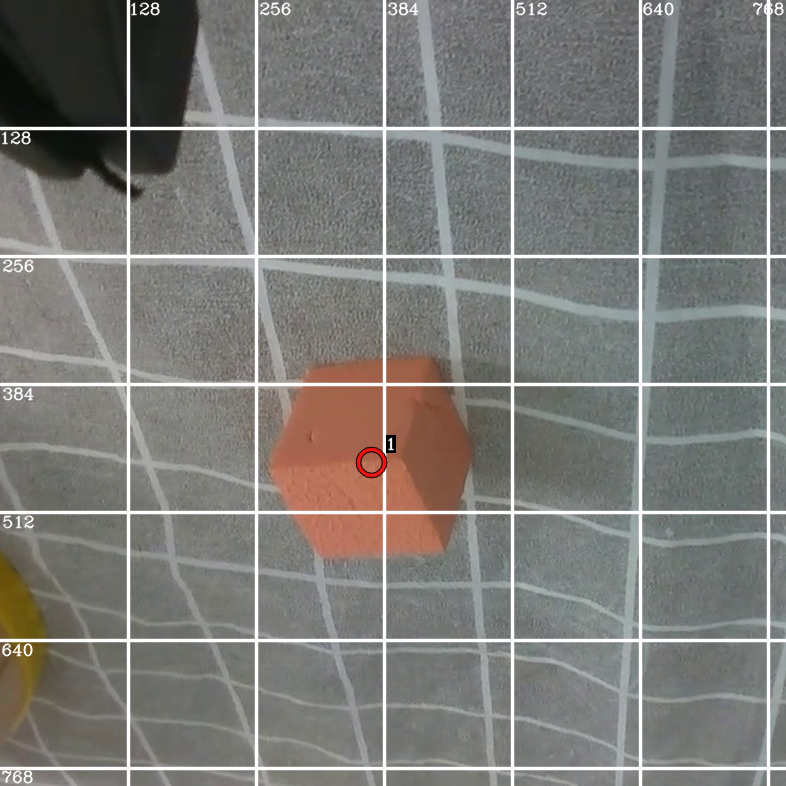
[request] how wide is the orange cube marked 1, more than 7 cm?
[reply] no
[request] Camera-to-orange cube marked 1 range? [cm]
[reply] 26.3
